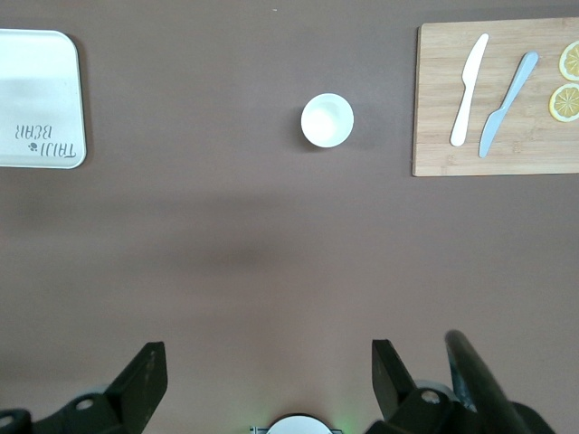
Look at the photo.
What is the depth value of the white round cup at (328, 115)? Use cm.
54.1 cm.
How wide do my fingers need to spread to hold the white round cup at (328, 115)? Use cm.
7.7 cm.
